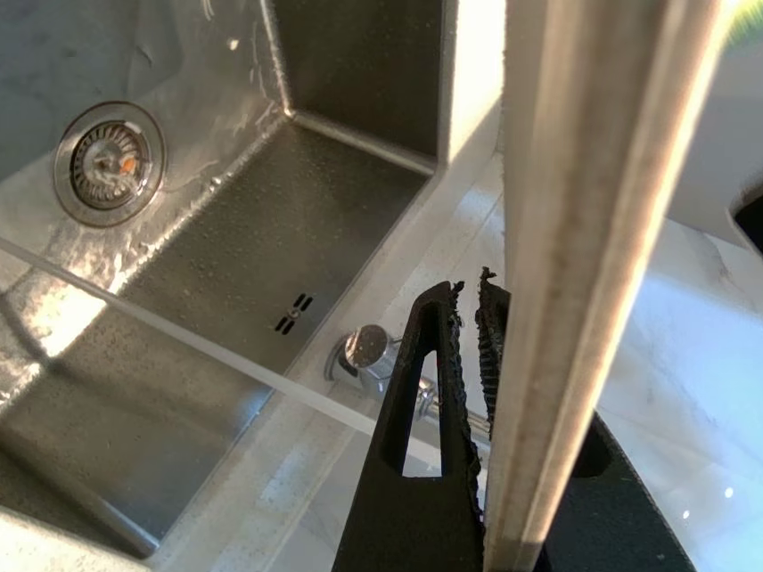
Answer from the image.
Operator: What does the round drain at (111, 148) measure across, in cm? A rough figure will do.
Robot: About 10 cm, judging by the image.
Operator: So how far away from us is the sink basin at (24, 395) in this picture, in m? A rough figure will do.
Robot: Approximately 0.48 m.
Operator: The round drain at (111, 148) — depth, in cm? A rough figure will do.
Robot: Around 47 cm.
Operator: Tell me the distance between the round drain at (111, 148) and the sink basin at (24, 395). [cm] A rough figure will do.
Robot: About 22 cm, straight-line.
